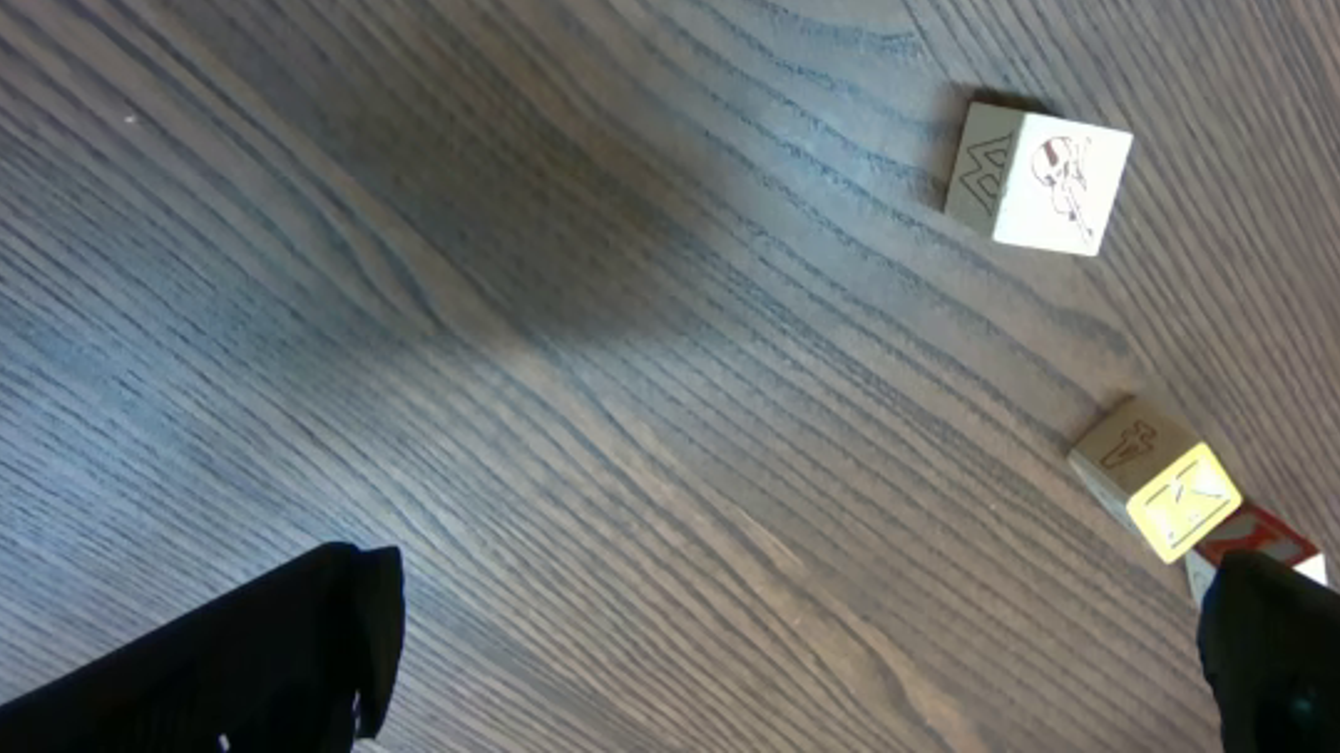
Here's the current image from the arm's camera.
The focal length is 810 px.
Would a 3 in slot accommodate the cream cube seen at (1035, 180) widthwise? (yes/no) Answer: yes
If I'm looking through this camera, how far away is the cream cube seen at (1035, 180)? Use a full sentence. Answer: The z-distance from the camera to the cream cube seen at (1035, 180) is 19.0 cm.
